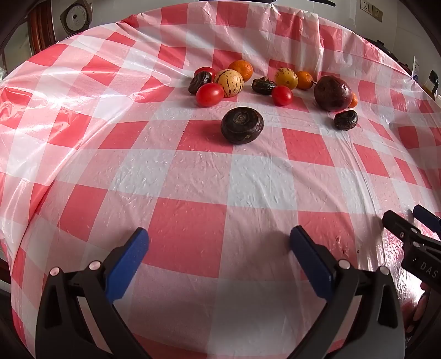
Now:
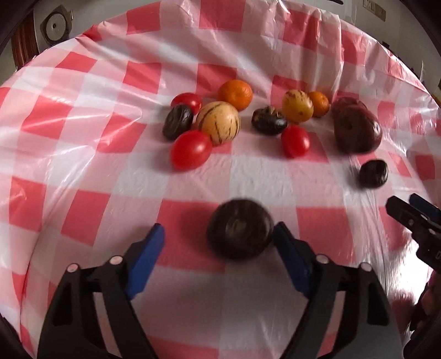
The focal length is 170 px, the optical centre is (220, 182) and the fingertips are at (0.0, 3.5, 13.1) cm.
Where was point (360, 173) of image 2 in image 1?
[334, 120]
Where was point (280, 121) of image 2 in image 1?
[272, 85]
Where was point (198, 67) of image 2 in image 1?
[214, 52]
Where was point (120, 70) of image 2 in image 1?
[154, 50]
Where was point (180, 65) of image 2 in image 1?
[200, 49]
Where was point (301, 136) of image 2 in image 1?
[285, 91]
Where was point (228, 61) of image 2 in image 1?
[236, 48]
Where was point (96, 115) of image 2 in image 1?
[138, 75]
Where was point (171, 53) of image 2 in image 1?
[194, 40]
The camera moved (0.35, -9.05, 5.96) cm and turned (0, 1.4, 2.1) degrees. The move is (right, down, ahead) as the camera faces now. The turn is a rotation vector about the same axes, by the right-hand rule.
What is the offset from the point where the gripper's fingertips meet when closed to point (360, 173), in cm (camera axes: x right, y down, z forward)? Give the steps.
Same point in image 1: (334, 120)
Lens distortion: too large to triangulate
Depth ≈ 14.5 cm
Right of the camera ≈ 16.1 cm
Down from the camera ≈ -1.0 cm
Offset = (right, down, depth) - fingertips = (16.1, -1.0, 14.5) - (0.0, 3.5, 13.1) = (16.1, -4.5, 1.4) cm
Between the fingers? no
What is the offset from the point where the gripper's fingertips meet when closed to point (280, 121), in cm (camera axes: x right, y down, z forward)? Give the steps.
Same point in image 1: (272, 85)
Lens distortion: too large to triangulate
Depth ≈ 17.8 cm
Right of the camera ≈ 7.0 cm
Down from the camera ≈ -7.0 cm
Offset = (right, down, depth) - fingertips = (7.0, -7.0, 17.8) - (0.0, 3.5, 13.1) = (7.0, -10.5, 4.7) cm
Between the fingers? no
